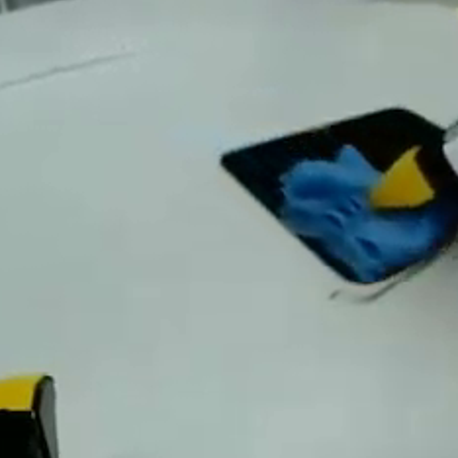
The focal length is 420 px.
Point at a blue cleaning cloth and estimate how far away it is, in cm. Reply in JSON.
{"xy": [323, 208], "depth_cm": 26.3}
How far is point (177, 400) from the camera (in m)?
0.167
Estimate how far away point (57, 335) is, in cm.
18.5
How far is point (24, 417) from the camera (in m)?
0.073
